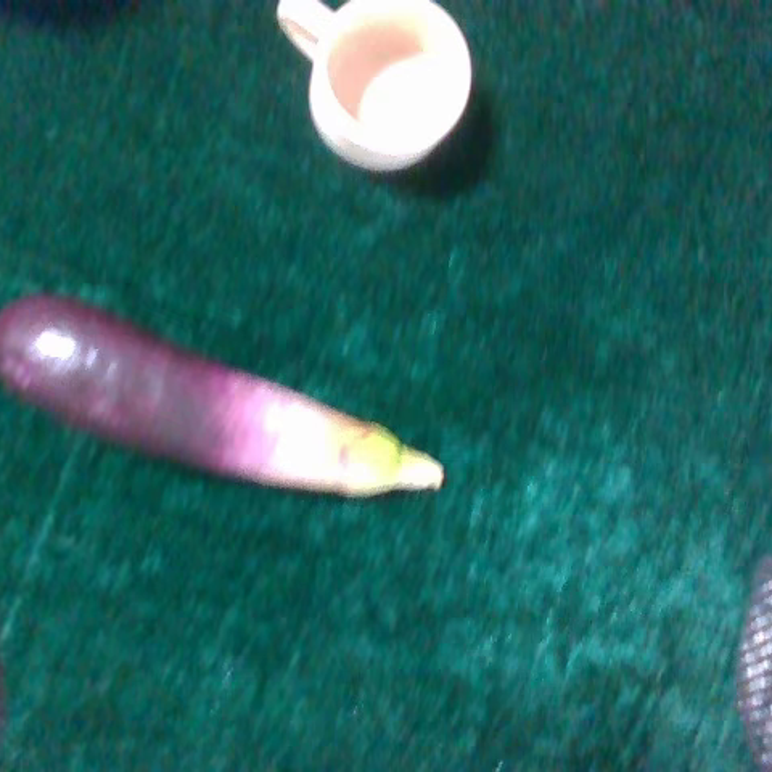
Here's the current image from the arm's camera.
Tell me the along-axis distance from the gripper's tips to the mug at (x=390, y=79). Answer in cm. Around 30.5 centimeters
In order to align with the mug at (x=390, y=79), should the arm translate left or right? Right
